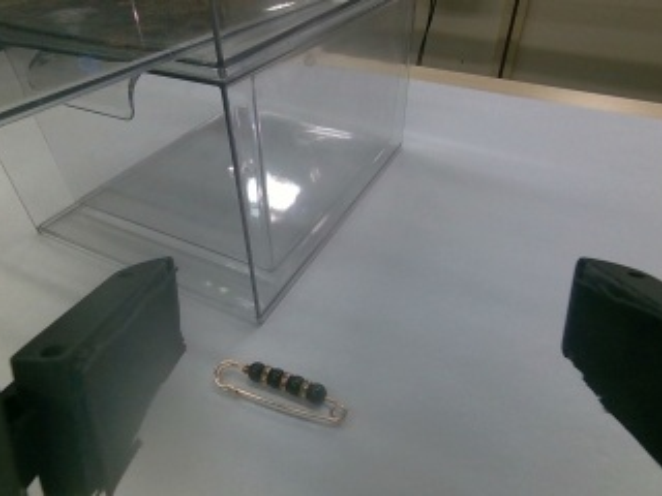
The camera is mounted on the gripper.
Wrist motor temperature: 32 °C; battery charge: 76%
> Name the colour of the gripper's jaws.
Dark grey or black
> So is the beaded pin @ column 280, row 391 further from the camera than 10 centimetres, would you say? (Y/N)
Y
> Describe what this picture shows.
A gripper's two jaws are open above a white surface where a pin with dark beads lies near a clear plastic box.
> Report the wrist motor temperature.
The wrist motor temperature is 32 °C.
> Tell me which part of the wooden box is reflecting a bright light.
The box isn't wooden; it is clear plastic, and the bright reflection appears towards its lower middle.
